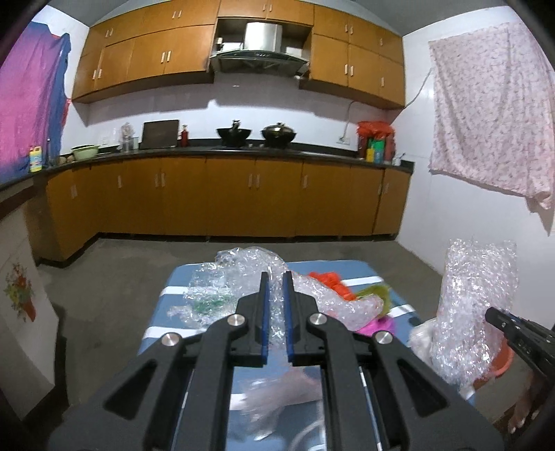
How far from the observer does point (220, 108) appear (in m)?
1.805

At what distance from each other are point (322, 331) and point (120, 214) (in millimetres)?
1971

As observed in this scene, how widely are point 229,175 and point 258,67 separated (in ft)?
3.604

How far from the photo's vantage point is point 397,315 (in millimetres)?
382

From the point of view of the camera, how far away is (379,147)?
1941mm

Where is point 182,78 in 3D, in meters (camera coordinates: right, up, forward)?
(-0.860, 1.353, 1.463)

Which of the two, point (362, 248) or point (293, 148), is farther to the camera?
point (293, 148)

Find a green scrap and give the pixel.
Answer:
[376, 290]

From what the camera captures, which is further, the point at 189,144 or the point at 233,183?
the point at 189,144

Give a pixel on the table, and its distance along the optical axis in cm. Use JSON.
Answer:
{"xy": [180, 278], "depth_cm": 47.1}

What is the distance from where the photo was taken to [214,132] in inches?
73.91

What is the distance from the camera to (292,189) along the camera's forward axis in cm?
166.5

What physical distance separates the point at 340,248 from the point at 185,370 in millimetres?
1835

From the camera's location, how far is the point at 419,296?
1157 mm

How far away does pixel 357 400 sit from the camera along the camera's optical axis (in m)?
0.041

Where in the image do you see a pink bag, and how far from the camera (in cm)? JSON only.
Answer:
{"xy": [380, 324], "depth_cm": 29.4}

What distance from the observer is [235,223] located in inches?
66.75

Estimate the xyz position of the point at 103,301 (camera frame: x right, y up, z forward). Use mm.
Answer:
(-1015, -443, 885)

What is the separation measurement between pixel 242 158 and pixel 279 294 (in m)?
1.513

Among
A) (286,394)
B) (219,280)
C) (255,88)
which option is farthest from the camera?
(255,88)
